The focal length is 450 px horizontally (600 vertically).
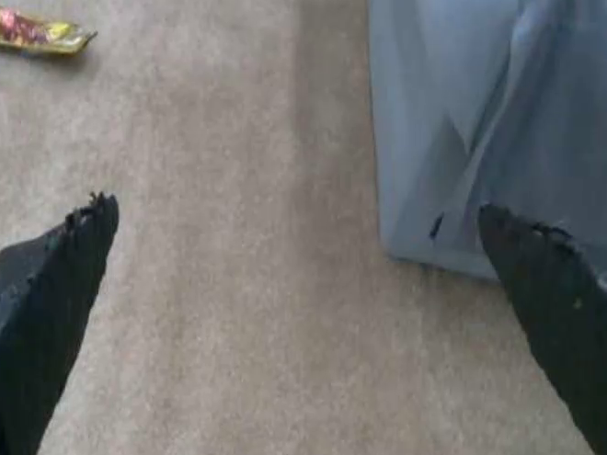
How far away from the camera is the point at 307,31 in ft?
2.32

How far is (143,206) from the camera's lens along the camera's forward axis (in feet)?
1.62

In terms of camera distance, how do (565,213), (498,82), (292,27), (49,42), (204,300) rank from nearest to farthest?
1. (498,82)
2. (565,213)
3. (204,300)
4. (49,42)
5. (292,27)

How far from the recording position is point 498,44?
0.978 feet

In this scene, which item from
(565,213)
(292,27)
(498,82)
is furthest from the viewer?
(292,27)

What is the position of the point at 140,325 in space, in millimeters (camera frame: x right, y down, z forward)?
(-161, 73, 429)

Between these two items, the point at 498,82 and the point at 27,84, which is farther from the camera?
the point at 27,84

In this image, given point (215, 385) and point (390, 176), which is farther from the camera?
point (390, 176)

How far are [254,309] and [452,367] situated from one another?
0.21 m

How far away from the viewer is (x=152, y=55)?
61.4 centimetres

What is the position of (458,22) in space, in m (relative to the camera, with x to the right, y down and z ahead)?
(0.112, -0.112, 0.334)

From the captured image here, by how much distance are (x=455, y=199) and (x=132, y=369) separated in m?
0.32

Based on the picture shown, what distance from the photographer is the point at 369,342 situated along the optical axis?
1.560 ft

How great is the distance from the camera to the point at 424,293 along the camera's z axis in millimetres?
519

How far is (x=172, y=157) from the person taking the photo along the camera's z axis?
535 millimetres

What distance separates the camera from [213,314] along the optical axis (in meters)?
0.45

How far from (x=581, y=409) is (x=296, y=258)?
41.3 centimetres

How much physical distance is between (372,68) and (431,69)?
291mm

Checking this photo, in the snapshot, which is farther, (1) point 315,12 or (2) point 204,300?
(1) point 315,12

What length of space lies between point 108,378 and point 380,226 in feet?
1.07

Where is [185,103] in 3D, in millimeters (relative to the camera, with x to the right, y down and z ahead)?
(-158, -124, 582)

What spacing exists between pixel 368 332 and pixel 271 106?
0.27 metres

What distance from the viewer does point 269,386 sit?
430 millimetres
